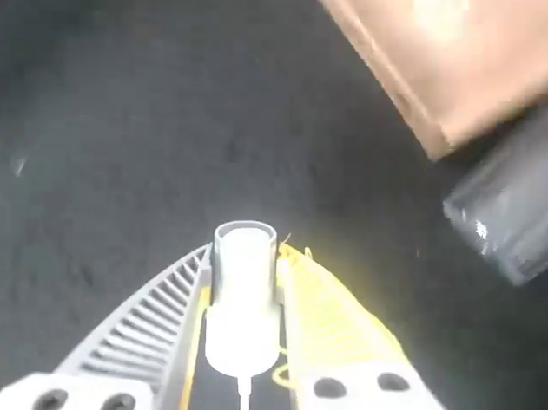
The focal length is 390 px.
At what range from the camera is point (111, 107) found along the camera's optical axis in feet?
0.805

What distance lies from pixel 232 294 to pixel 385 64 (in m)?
0.106

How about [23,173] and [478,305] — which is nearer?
[478,305]

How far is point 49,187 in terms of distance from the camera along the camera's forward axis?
25.8 centimetres

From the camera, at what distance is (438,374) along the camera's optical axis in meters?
0.185

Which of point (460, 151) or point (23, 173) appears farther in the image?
point (23, 173)

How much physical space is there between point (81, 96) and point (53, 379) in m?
0.224

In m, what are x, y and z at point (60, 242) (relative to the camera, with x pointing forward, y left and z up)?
(0.254, 0.138, -0.024)

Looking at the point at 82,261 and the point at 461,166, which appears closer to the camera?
the point at 461,166

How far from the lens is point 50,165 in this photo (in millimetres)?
259

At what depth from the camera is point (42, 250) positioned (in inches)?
10.16

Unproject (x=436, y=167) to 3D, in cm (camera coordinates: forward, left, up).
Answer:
(18.9, -7.7, 1.8)

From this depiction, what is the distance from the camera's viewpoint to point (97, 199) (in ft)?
0.808

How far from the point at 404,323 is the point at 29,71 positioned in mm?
285

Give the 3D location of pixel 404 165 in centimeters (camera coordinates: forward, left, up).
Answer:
(19.3, -6.3, 1.9)

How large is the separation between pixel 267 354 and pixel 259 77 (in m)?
0.148

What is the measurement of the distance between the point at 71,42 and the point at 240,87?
12.8 centimetres

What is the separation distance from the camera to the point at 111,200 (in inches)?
9.57

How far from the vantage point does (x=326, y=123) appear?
20.5 centimetres

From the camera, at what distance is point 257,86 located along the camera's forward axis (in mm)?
217
